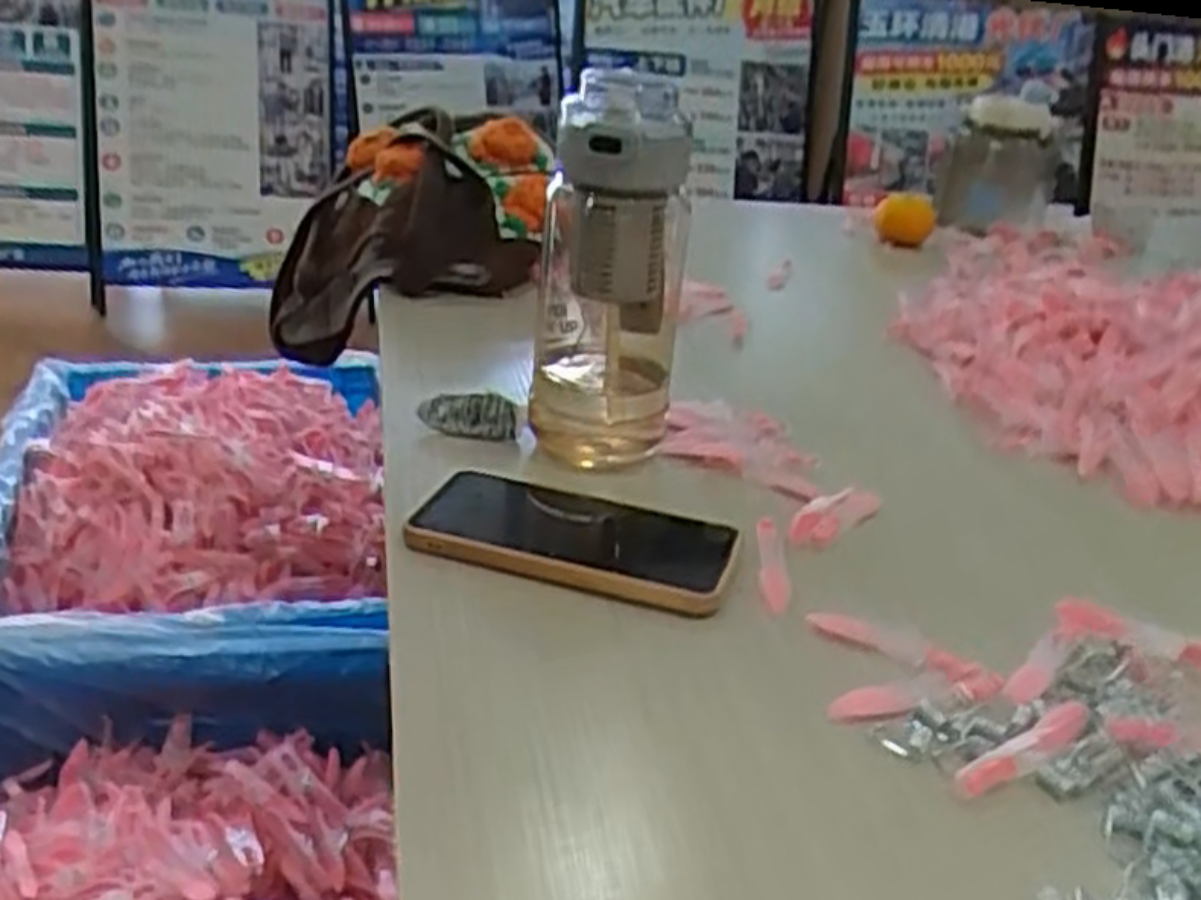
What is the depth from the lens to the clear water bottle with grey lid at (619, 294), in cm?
60.9
